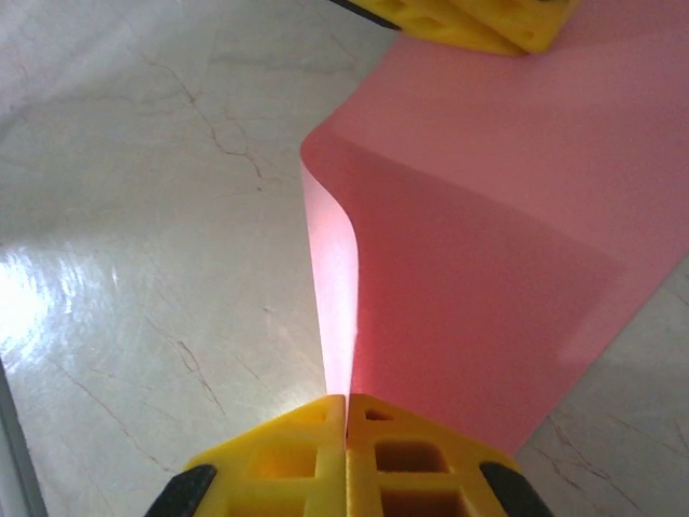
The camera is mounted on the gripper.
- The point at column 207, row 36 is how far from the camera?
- 0.172 m
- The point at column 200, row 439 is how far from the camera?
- 0.141 m
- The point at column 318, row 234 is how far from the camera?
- 0.135 m
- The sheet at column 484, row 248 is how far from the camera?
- 0.112 m
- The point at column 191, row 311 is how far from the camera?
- 0.152 m
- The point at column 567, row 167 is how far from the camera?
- 0.107 m
